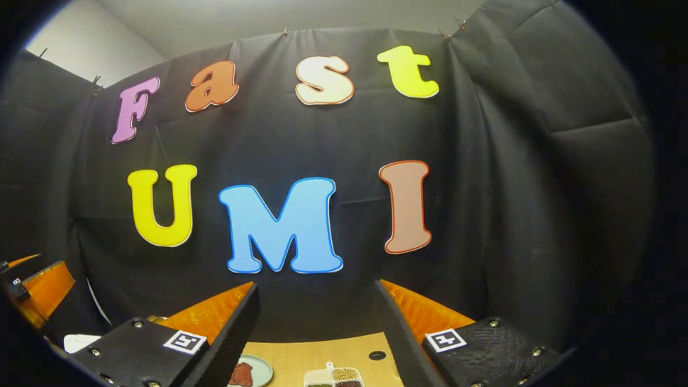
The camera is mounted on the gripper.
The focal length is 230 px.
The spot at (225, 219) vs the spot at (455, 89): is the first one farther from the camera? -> no
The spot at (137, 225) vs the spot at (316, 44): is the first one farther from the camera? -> no
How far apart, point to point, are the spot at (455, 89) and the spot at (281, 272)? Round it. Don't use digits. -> ninety-one centimetres
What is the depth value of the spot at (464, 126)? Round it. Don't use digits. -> sixty-six centimetres
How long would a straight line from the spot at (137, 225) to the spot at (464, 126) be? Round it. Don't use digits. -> one hundred nineteen centimetres
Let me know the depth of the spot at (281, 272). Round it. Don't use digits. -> fifty-nine centimetres
